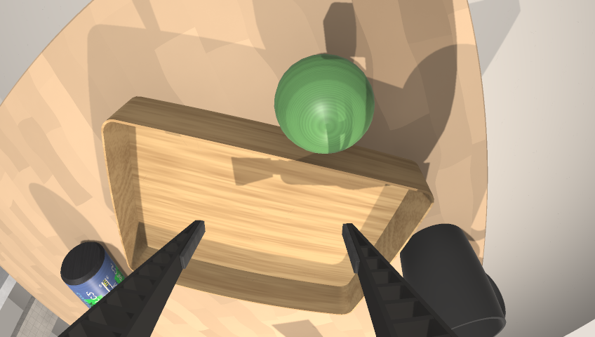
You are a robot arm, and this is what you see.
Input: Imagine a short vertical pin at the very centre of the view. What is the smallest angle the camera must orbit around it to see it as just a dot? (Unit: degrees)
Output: Approximately 35 degrees
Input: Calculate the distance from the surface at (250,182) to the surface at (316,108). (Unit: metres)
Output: Approximately 0.11 meters
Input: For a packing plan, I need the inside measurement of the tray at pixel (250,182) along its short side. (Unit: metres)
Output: Approximately 0.17 meters
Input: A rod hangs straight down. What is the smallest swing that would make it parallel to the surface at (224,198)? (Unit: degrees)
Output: Approximately 90 degrees
